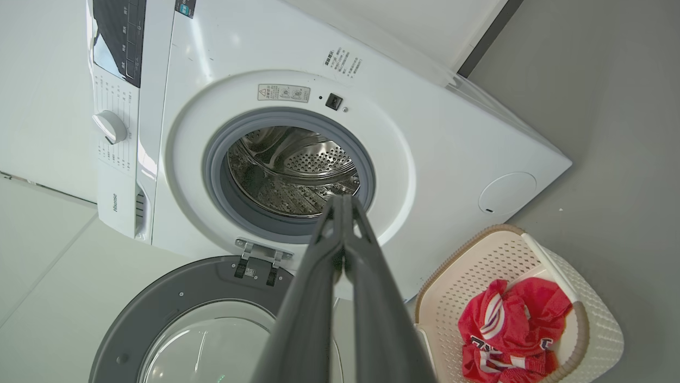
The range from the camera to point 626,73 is 476mm.
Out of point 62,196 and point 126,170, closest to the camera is point 126,170.
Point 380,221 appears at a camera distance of 597mm.
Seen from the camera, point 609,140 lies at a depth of 473mm.
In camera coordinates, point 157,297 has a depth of 532mm.
